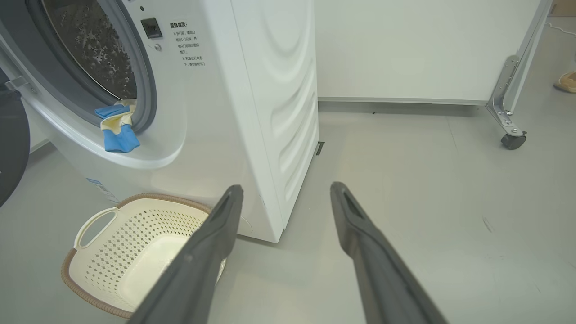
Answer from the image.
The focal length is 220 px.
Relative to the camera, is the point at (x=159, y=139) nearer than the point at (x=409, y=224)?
Yes
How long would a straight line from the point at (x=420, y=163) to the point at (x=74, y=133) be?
37.1 inches
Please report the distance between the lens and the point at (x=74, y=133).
19.3 inches
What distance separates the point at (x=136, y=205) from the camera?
21.0 inches
